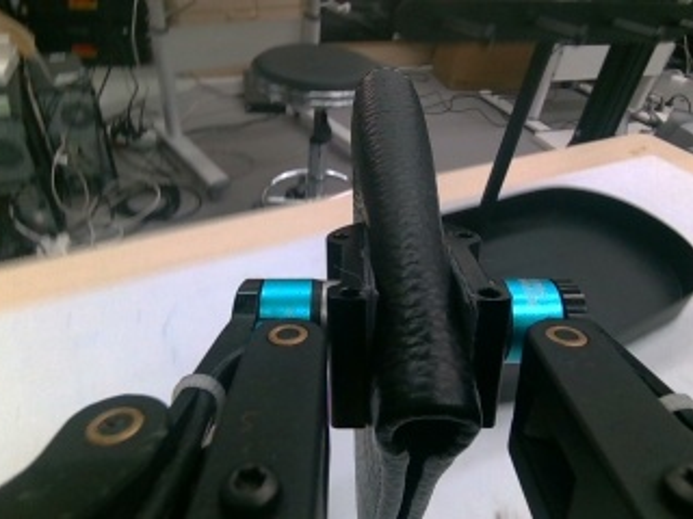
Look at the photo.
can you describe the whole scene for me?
a black two-fingered gripper with bright blue parts is pinching a dark leathery item above a white table with a light wood edge. a black tray sits on the table to the right. behind it there's a round stool on a grey floor, with lots of loose cables and equipment around.
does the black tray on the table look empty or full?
looks empty from what's visible
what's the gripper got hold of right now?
a black, leathery folded item, maybe a wallet
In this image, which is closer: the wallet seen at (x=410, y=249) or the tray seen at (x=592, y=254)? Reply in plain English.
Out of the wallet seen at (x=410, y=249) and the tray seen at (x=592, y=254), closest to the camera is the wallet.
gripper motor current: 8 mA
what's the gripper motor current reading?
8 mA
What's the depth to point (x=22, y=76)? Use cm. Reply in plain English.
Along the camera's viewing axis, point (x=22, y=76) is 130 cm out.
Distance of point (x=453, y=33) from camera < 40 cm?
yep
